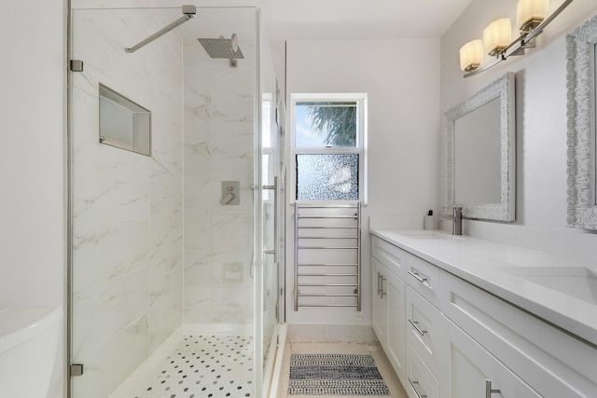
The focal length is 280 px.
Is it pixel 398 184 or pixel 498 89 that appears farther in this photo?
pixel 398 184

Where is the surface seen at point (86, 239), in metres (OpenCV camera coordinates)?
(-0.98, 0.19, 1.30)

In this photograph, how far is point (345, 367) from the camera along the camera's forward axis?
1959 millimetres

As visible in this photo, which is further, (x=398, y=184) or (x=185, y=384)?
(x=398, y=184)

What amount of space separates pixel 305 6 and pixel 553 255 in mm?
2050

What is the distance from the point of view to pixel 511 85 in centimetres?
154

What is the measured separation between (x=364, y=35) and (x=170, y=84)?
1623mm

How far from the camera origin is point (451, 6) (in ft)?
6.48

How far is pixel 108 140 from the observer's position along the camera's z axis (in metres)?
1.40

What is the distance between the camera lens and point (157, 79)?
61.2 inches

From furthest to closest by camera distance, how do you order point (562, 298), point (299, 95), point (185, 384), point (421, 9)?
1. point (299, 95)
2. point (421, 9)
3. point (185, 384)
4. point (562, 298)

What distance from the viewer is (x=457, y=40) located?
210 centimetres

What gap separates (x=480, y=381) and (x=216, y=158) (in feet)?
4.52

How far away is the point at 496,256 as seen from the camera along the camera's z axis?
3.90ft

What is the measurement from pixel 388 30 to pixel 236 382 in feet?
8.52

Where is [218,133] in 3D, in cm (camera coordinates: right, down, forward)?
(-42, -34, 148)

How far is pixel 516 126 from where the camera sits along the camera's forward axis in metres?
1.54

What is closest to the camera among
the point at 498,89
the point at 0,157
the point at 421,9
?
the point at 0,157

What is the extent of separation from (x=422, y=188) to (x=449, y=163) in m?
0.30

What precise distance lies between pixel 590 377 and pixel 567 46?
52.0 inches

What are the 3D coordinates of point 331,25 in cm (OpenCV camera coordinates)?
(25, -133, 217)

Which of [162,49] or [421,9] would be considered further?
[421,9]

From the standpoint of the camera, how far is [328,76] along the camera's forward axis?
2.38 metres
